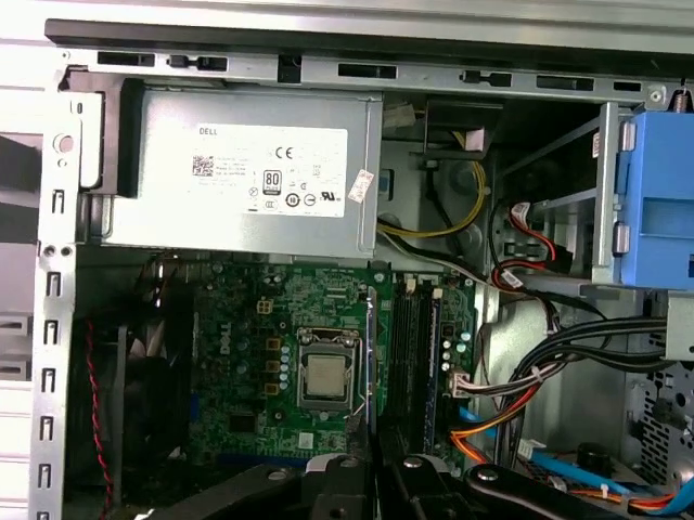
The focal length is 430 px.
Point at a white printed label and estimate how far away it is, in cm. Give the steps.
Pixel: (268, 170)
Edges: (191, 166), (345, 173)
Size in pixels = √((345 − 191)² + (173 − 166)²) = 154 px
Actual size ≈ 7.5 cm
Depth = focal length × actual size / size in pixels = 430 × 7.5 / 154 = 20.9 cm
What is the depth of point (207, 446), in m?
0.353
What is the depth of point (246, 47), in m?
0.195
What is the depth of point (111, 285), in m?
0.233
